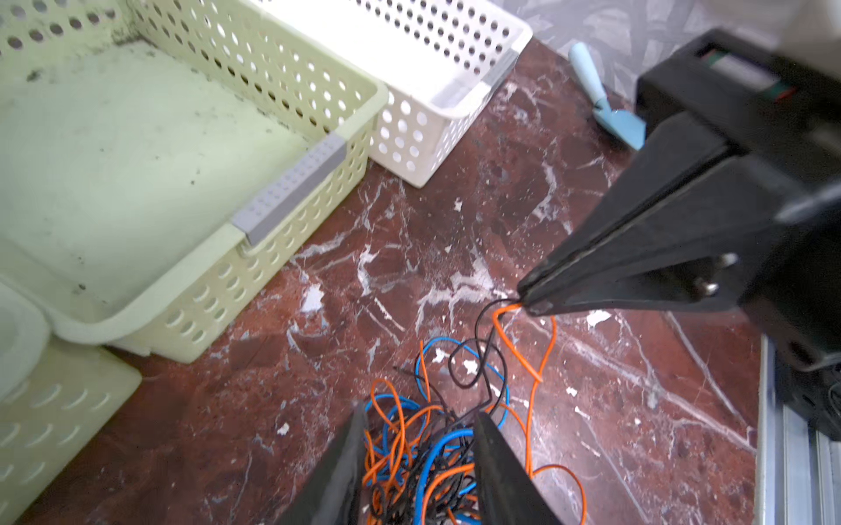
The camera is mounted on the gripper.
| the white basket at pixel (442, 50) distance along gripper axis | 38.5 cm. |
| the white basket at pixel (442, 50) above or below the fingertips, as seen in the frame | Above. |
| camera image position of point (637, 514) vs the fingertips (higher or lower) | Lower. |
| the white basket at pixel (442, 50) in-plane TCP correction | 2.9 cm right, then 14.4 cm up. |
